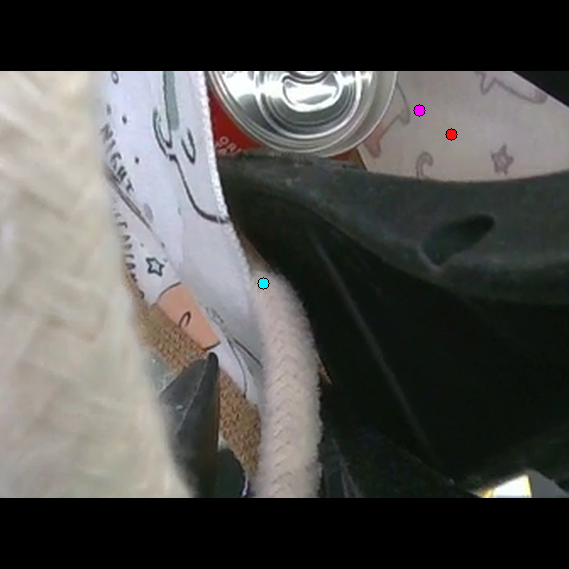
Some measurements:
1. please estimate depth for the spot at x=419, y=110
10.2 in.
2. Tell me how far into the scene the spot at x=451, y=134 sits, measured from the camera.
9.9 in.
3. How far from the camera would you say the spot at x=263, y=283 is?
4.8 in.
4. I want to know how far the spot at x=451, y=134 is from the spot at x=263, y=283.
6.1 in.
